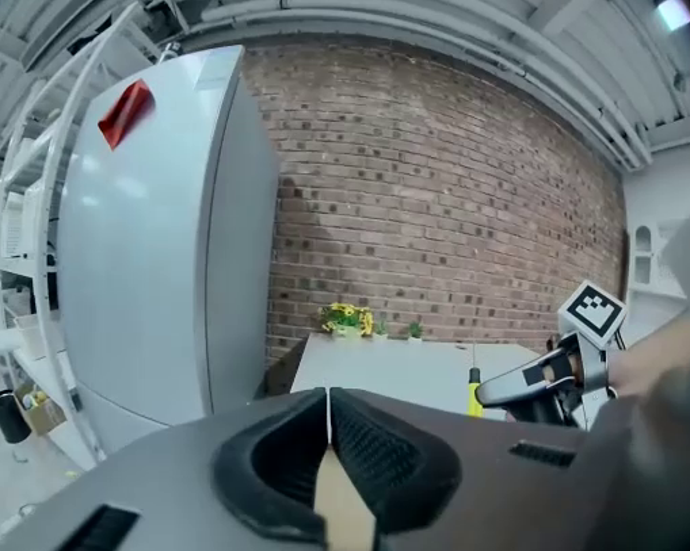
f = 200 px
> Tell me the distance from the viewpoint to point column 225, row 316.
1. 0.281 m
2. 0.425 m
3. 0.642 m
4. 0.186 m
2.
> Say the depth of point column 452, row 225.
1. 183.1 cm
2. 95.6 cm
2.
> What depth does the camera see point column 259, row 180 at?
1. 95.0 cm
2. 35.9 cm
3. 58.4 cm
3.
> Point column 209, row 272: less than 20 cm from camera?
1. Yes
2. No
2.
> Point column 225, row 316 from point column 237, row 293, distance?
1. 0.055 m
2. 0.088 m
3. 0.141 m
2.
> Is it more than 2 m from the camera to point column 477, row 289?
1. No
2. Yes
1.
